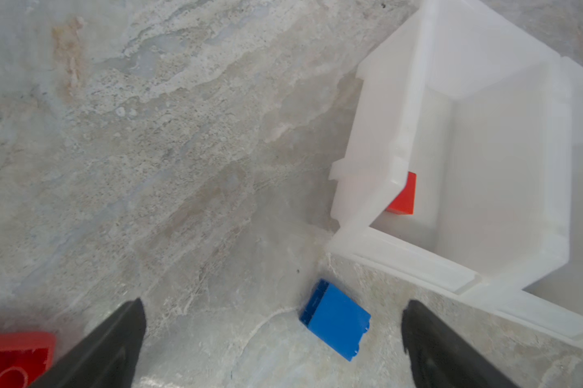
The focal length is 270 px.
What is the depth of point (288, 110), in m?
0.218
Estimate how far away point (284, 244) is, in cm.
19.8
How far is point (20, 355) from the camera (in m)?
0.135
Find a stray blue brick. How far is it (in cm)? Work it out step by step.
Location: (334, 317)
Opposite edges: (321, 339), (351, 300)
Apparent size = sqrt((351 - 321)^2 + (339 - 300)^2) = 49 px
Physical size: about 3.1 cm
Depth = focal length * physical size / apparent size = 270 * 3.1 / 49 = 17.1 cm
